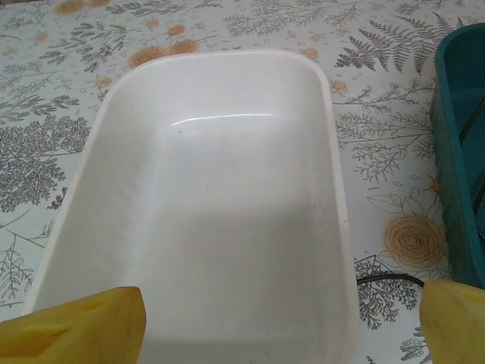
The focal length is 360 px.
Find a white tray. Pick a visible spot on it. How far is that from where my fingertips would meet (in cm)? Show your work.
Where the fingertips would meet: pixel (281, 301), depth ~ 9.4 cm
White tray: pixel (203, 202), depth ~ 27.2 cm
Ahead = object depth - fingertip depth = 27.2 - 9.4 = 17.8 cm
Right of the fingertips ~ -5.6 cm
Down from the fingertips ~ -1.1 cm
Straight-line distance = sqrt(ahead**2 + right**2 + down**2) = sqrt(17.8**2 + (-5.6)**2 + (-1.1)**2) = 18.7 cm
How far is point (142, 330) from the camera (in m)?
0.093
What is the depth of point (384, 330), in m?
0.213
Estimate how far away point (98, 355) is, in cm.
7.2
